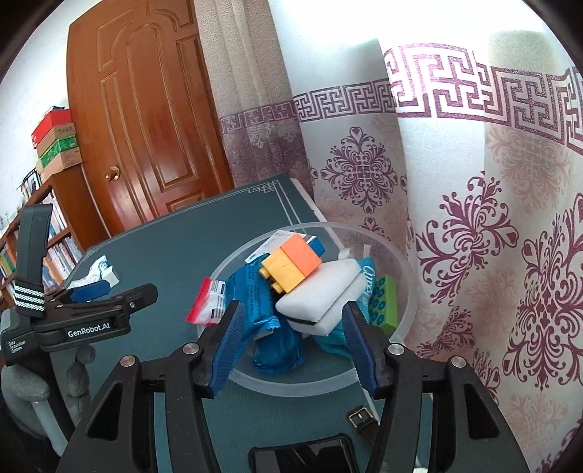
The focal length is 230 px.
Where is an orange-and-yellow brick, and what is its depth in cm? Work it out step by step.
Pixel: (294, 260)
Opposite edges: (273, 279), (309, 246)
Span in pixels = √((309 − 273)² + (279 − 246)²) = 49 px
Actual span ≈ 3.9 cm
Depth = focal length × actual span ÷ span in pixels = 230 × 3.9 ÷ 49 = 18.3 cm
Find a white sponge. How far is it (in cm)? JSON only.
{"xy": [316, 293], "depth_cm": 15.1}
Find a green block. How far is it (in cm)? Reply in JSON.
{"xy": [383, 299], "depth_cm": 18.7}
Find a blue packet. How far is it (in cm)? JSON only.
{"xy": [335, 344], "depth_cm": 17.3}
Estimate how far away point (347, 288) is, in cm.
15.7
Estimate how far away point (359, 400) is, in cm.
14.3
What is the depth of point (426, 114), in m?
0.097
